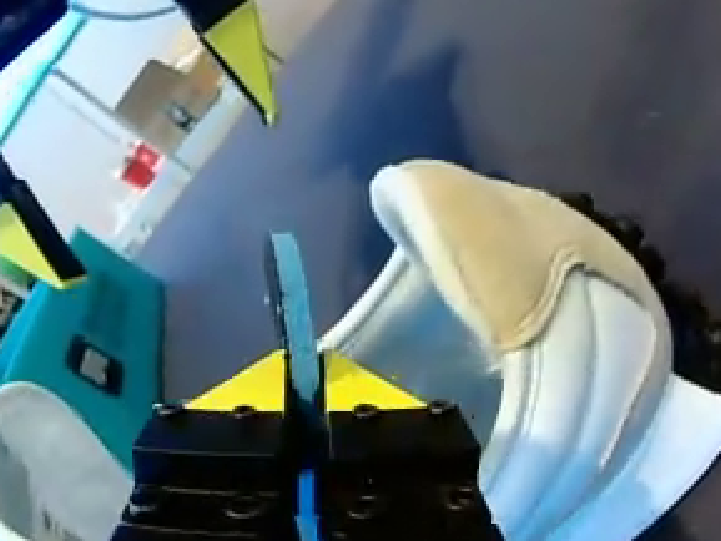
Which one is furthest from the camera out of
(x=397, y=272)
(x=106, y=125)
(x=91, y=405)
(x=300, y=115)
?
(x=106, y=125)

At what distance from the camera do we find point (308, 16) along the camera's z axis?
6.456ft

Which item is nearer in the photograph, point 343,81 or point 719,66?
point 719,66

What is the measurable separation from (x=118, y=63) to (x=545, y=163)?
1.970 m

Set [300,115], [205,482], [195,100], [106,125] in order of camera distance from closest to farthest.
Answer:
[205,482] → [300,115] → [195,100] → [106,125]

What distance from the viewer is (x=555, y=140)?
0.849ft

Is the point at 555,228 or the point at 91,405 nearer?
the point at 555,228

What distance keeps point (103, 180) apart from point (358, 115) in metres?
2.144

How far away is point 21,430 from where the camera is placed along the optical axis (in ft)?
0.370

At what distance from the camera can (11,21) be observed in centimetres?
14.4

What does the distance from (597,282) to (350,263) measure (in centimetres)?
25.8

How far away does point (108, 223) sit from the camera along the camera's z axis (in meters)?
2.374

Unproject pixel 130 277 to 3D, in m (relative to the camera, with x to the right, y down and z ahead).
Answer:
(-0.284, 0.018, 0.618)

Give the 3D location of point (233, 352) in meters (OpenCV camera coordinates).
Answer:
(-0.100, 0.069, 0.414)

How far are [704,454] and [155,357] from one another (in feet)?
1.659

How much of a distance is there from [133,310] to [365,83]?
0.360 meters

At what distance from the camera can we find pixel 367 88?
0.500 m

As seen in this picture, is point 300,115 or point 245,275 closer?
point 245,275

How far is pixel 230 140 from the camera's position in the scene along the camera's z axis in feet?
2.784

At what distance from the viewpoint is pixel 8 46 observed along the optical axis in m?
0.150

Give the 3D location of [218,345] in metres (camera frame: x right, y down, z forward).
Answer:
(-0.120, 0.067, 0.442)

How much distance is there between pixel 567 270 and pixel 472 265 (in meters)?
0.021

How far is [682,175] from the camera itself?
18.6 cm
